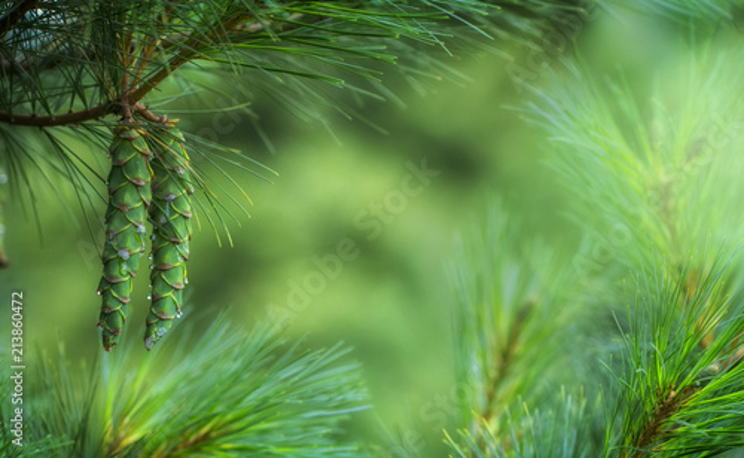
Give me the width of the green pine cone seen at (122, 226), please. 0.9 inches
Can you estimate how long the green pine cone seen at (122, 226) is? 5.0 inches
